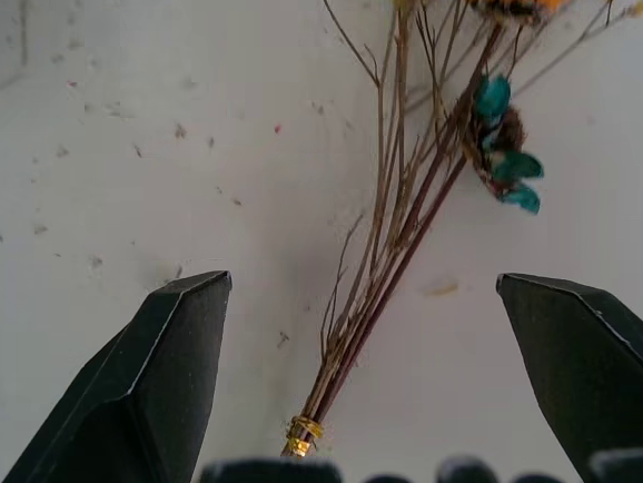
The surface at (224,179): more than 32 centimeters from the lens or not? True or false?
false
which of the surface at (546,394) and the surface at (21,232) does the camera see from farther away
the surface at (21,232)
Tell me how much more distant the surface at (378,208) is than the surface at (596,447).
~9.5 centimeters
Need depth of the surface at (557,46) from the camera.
~18.4 centimeters
